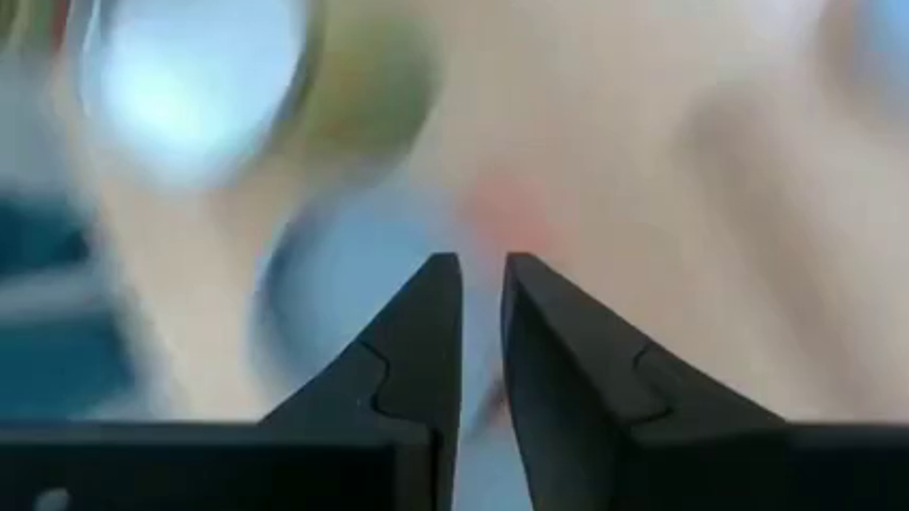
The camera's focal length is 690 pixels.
Query: How far off are the gripper fingertips from the can at (240,69)? [metres] Return JSON.
Result: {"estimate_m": 0.089}
